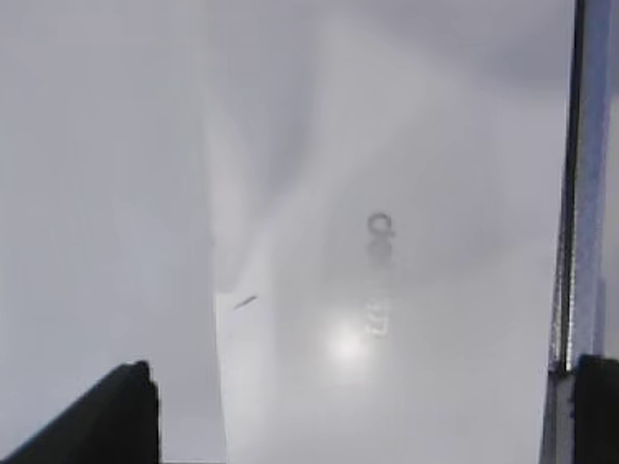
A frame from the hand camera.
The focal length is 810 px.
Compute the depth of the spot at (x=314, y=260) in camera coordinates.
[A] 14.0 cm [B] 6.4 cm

[A] 14.0 cm

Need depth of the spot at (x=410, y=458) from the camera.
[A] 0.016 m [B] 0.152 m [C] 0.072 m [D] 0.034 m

[B] 0.152 m

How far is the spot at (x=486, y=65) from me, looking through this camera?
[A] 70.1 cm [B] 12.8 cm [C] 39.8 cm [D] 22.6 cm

[B] 12.8 cm

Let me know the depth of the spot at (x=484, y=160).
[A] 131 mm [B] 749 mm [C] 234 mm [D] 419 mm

[A] 131 mm

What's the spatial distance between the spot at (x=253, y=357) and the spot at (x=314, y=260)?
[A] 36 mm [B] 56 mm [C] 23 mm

[C] 23 mm

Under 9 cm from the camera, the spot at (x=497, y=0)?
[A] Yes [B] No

[B] No

